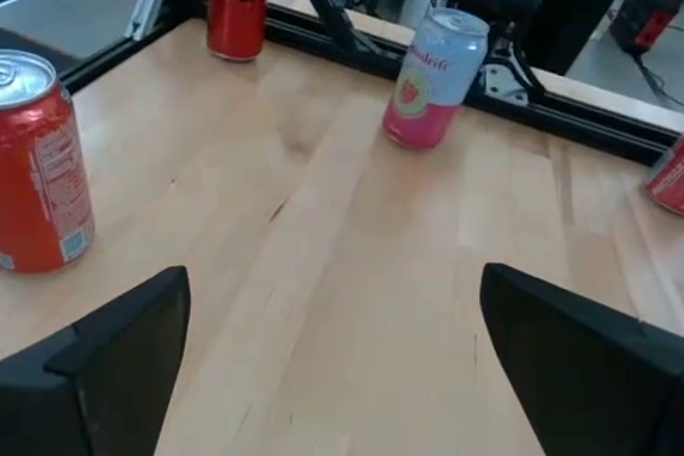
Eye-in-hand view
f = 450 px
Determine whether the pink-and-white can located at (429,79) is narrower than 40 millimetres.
no

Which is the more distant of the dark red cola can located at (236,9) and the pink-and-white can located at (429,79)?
dark red cola can

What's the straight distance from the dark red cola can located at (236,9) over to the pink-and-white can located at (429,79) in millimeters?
218

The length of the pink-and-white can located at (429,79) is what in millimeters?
127

